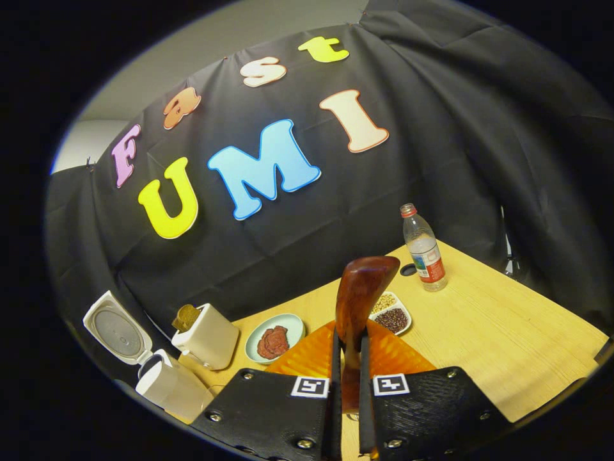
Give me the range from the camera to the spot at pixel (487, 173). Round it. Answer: 0.44m
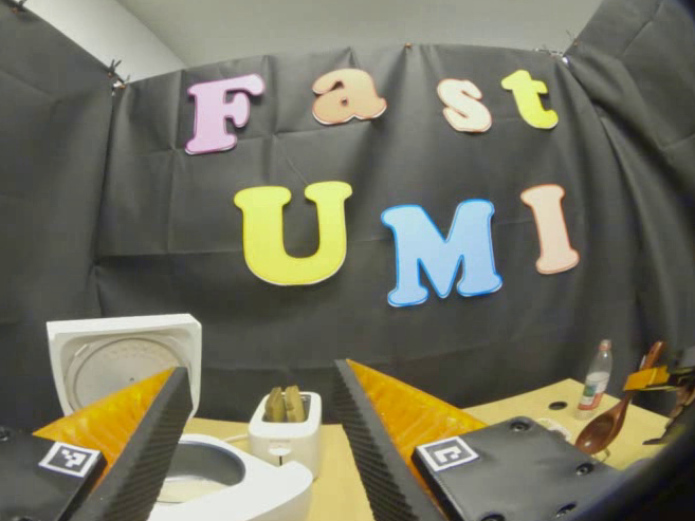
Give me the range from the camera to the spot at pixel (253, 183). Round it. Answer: 0.98m
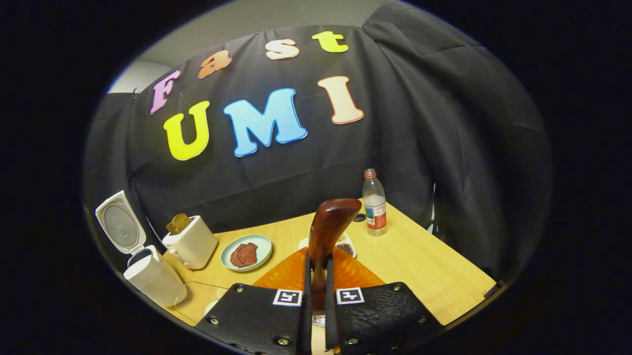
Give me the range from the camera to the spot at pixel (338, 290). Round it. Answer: 0.06m
